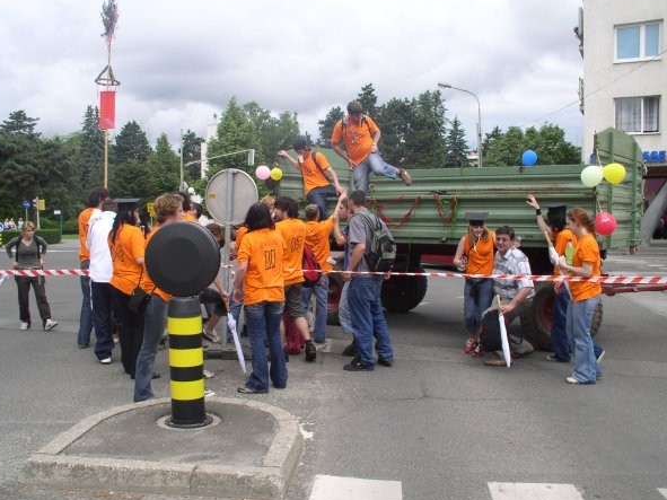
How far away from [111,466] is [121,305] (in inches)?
108

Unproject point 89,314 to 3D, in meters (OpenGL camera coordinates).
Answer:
(-3.00, -0.79, -8.51)

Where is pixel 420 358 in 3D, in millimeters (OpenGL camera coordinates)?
(1004, -1251, -7989)

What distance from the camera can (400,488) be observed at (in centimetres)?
409

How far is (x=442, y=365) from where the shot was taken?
763 cm

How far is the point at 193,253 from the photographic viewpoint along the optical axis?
15.4 feet

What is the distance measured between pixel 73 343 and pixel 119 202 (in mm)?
2932

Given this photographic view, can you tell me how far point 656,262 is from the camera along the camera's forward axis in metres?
22.7

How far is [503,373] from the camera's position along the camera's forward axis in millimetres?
7277

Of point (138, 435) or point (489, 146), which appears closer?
point (138, 435)

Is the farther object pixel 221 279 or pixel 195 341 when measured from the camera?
pixel 221 279

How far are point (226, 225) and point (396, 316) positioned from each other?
418cm

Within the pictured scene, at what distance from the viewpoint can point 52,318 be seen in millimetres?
11004

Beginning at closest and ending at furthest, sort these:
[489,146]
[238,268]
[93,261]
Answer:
[238,268] → [93,261] → [489,146]

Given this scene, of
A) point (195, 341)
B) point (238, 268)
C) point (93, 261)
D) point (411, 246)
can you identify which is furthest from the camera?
point (411, 246)

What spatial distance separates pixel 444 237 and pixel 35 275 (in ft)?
18.7

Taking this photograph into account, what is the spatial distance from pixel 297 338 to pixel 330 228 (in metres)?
1.37

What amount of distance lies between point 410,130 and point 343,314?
7060cm

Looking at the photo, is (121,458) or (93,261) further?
(93,261)

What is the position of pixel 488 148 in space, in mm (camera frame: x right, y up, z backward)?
(16571, 10888, -74356)

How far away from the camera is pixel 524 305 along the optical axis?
8.25 metres

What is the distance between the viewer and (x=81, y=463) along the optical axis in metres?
4.03

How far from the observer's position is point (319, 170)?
31.7ft
